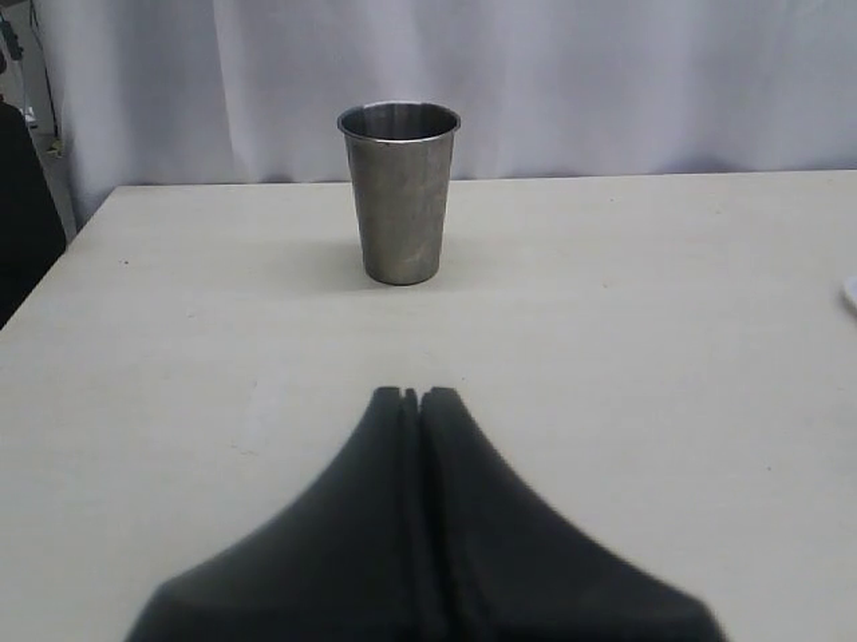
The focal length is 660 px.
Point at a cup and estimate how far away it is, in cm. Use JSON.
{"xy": [399, 194], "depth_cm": 47.1}
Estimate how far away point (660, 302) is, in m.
0.498
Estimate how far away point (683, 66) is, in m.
0.655
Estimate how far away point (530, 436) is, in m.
0.380
